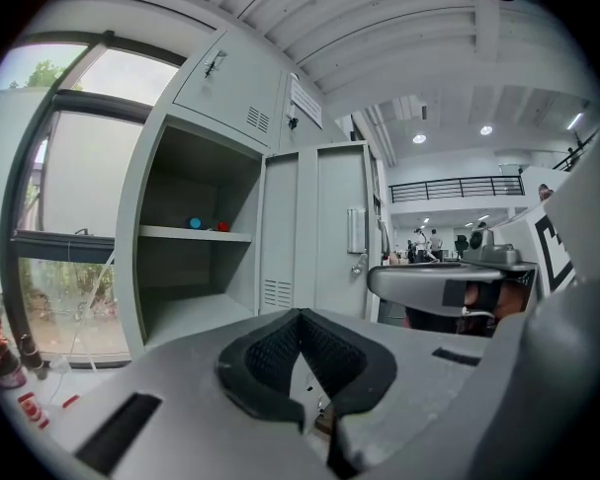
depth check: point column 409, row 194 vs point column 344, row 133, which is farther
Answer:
point column 409, row 194
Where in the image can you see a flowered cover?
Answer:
not visible
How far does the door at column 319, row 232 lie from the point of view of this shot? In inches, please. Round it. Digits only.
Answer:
12
